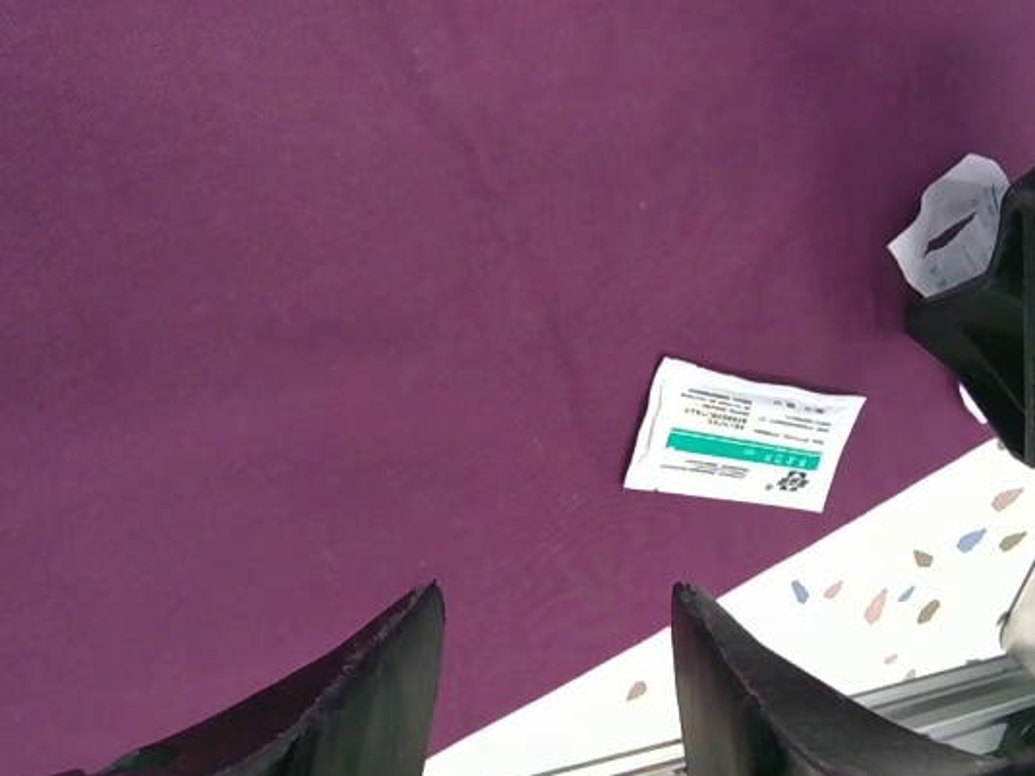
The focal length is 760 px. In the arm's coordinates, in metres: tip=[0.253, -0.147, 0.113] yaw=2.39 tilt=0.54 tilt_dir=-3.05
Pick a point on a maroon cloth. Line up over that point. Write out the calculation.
Maroon cloth: at (337, 273)
Going straight down, the gripper lands at: (449, 419)
Error right in the image ~ -0.027 m
Error up in the image ~ 0.046 m
Image right, in the arm's axes = (cos(yaw), sin(yaw)) = (cos(2.39), sin(2.39)) = (-0.731, 0.683)
Image up, in the arm's axes = (-sin(yaw), cos(yaw)) = (-0.683, -0.731)
Move = error right * image right + error up * image up = -0.027 * (-0.731, 0.683) + 0.046 * (-0.683, -0.731) = (-0.012, -0.052) m
Goal = tip + move = (0.253, -0.147) + (-0.012, -0.052) = (0.241, -0.199) m
Length of the move = sqrt((-0.012)**2 + (-0.052)**2) = 0.053 m
Lined up before the move (within 0.02 m)? 0.053 >= 0.02, so no
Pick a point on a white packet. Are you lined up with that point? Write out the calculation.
White packet: at (728, 438)
Going straight down, the gripper lands at: (449, 419)
Error right in the image ~ 0.098 m
Error up in the image ~ -0.020 m
Image right, in the arm's axes = (cos(yaw), sin(yaw)) = (cos(2.39), sin(2.39)) = (-0.731, 0.683)
Image up, in the arm's axes = (-sin(yaw), cos(yaw)) = (-0.683, -0.731)
Move = error right * image right + error up * image up = 0.098 * (-0.731, 0.683) + (-0.020) * (-0.683, -0.731) = (-0.058, 0.082) m
Goal = tip + move = (0.253, -0.147) + (-0.058, 0.082) = (0.195, -0.065) m
Length of the move = sqrt((-0.058)**2 + 0.082**2) = 0.100 m
Lined up (within 0.02 m)? 0.100 >= 0.02, so no
